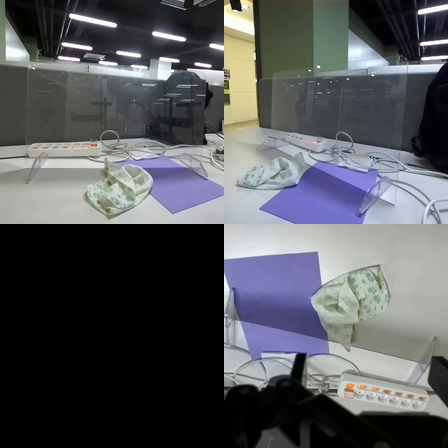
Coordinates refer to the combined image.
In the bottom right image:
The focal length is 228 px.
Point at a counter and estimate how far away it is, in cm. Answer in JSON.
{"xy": [443, 280], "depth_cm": 60.5}
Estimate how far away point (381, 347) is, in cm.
72.4
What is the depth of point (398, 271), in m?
0.60
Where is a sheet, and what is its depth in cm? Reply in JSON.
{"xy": [275, 283], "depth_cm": 62.7}
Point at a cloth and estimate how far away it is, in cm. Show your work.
Pixel: (351, 302)
Endpoints: (321, 324), (389, 291)
Size in pixels = √((389 − 321)² + (324 − 291)²) = 76 px
Physical size ≈ 20.8 cm
Distance = focal length × physical size ÷ size in pixels = 228 × 20.8 ÷ 76 = 62.4 cm
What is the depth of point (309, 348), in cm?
73.6
